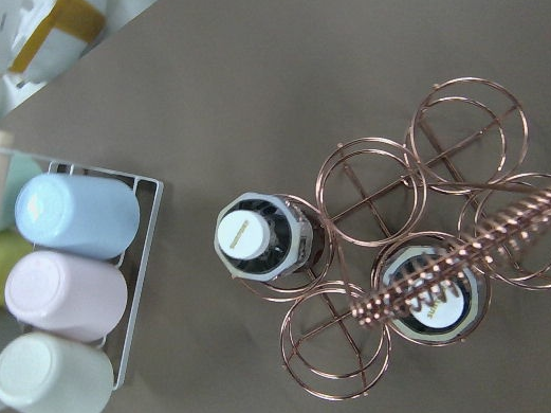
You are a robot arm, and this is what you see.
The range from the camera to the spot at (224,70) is 51 cm.
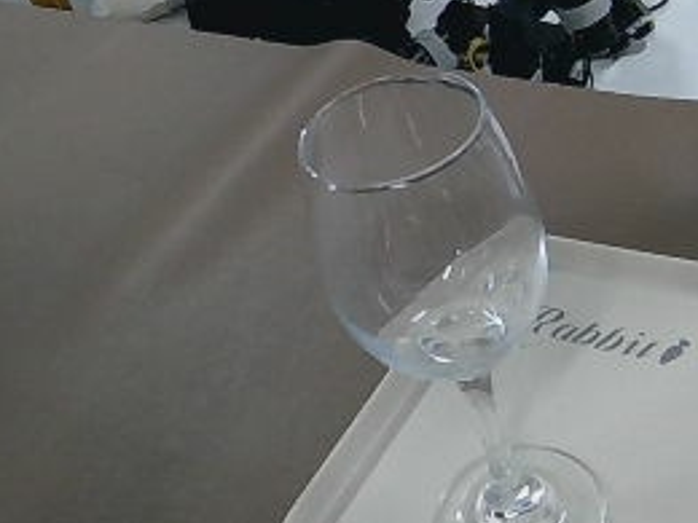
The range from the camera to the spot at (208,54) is 90 cm.
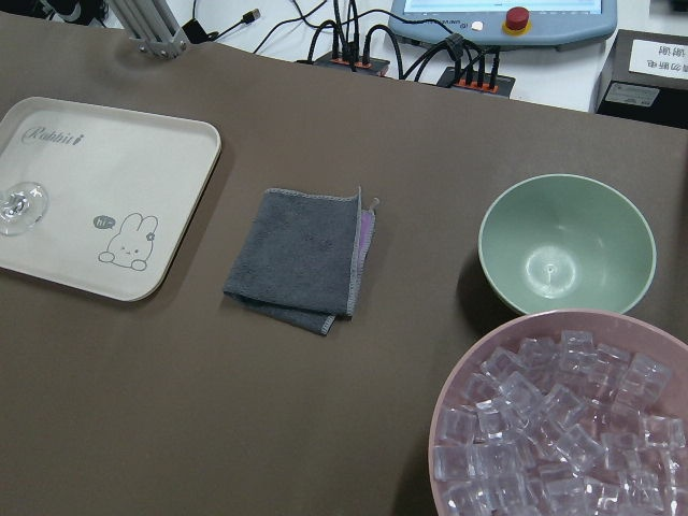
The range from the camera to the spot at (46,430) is 47 cm.
